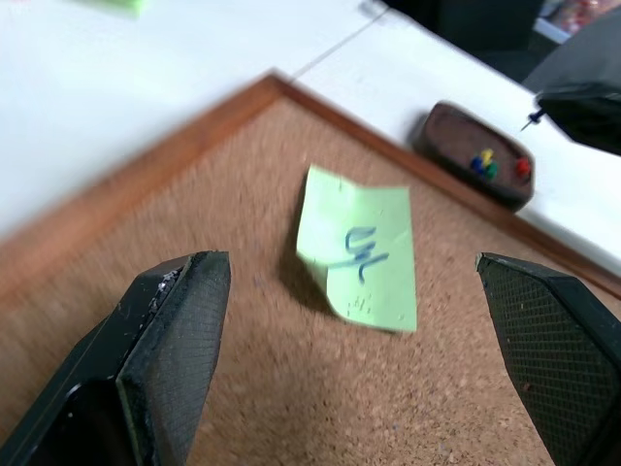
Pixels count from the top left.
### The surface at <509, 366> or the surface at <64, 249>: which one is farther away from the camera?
The surface at <64, 249>

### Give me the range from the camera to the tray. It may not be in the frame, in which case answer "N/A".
Approximately 282 millimetres

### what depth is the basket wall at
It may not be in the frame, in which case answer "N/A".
N/A

